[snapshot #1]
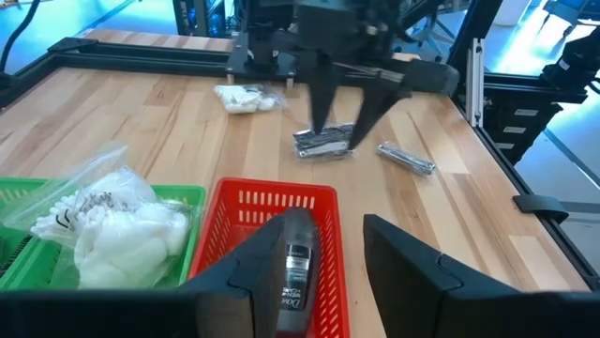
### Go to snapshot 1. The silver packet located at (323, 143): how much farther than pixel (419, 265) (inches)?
around 14.0 in

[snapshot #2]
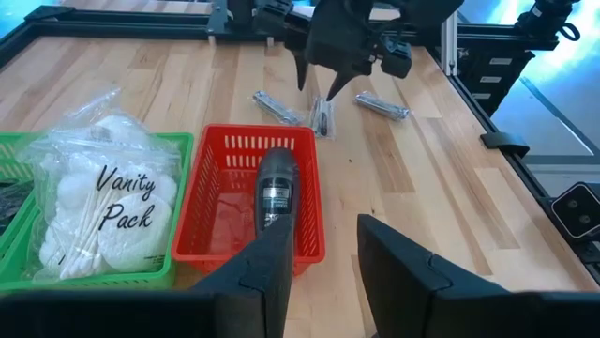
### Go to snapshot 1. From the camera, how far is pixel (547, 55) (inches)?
around 116.8 in

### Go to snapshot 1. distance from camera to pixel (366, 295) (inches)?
around 11.0 in

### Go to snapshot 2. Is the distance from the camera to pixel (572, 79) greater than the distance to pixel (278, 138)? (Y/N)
Y

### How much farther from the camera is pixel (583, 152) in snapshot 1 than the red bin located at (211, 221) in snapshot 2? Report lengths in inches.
65.1 in

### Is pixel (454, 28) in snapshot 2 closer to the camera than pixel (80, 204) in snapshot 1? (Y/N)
N

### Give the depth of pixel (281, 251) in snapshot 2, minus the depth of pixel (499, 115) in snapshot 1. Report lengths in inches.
-20.9 in

